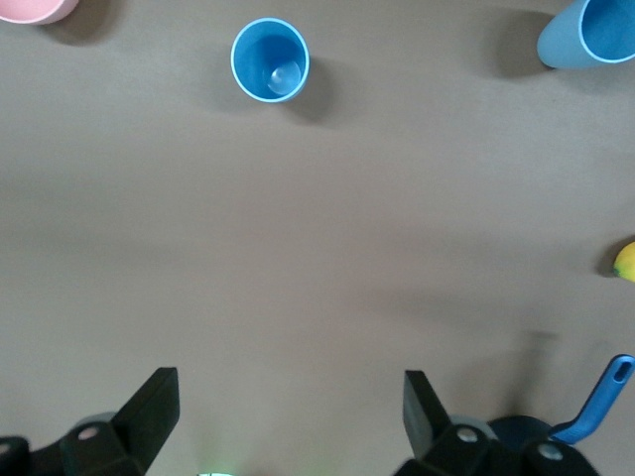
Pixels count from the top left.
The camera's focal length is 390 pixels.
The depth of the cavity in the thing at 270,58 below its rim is 0.107 meters.
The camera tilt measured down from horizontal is 74 deg.
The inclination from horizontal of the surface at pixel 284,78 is 4 deg.
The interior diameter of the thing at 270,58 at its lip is 0.071 meters.
